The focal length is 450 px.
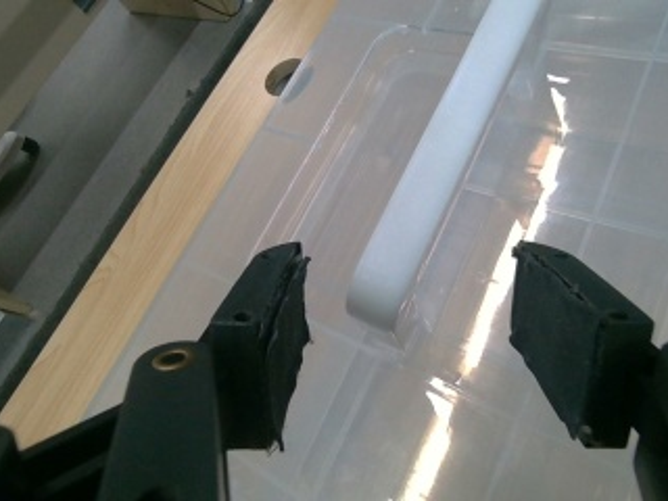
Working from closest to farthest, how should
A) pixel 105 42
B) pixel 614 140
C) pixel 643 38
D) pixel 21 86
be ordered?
pixel 614 140
pixel 643 38
pixel 21 86
pixel 105 42

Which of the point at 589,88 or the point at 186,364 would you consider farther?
the point at 589,88

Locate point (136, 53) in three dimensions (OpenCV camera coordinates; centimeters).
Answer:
(-73.5, -74.0, 173.1)

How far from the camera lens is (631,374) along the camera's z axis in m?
0.07

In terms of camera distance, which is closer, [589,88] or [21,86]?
[589,88]

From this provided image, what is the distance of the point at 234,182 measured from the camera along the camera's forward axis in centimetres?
43.8

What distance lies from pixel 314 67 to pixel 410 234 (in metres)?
0.41

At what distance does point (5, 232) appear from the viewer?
1571mm

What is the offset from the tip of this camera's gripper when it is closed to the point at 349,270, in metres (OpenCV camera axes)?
(-0.005, 0.009, 0.242)

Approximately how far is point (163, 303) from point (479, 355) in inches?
10.77

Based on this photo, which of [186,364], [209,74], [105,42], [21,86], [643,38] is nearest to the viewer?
[186,364]

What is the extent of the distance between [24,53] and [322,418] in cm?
131.3

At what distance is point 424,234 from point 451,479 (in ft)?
0.76

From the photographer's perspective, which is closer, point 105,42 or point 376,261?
point 376,261

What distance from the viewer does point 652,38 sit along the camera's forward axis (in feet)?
1.10

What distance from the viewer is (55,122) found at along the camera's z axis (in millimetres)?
1741

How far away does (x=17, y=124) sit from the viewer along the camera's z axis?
72.02 inches

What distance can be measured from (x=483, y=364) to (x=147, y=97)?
1.61m

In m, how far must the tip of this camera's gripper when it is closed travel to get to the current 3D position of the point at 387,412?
0.21

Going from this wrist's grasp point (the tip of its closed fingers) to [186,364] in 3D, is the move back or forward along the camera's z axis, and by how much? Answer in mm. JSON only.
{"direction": "back", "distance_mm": 41}

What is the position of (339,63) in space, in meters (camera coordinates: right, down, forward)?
(0.006, -0.187, 0.452)

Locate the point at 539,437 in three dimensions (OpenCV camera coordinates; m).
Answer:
(0.123, 0.111, 0.261)

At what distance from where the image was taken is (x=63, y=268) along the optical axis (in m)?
1.39

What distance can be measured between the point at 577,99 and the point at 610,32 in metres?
0.07

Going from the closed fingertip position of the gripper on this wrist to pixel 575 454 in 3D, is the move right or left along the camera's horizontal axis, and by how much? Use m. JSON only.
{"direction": "right", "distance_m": 0.121}

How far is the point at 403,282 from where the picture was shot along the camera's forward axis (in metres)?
0.09

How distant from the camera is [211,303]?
1.283ft
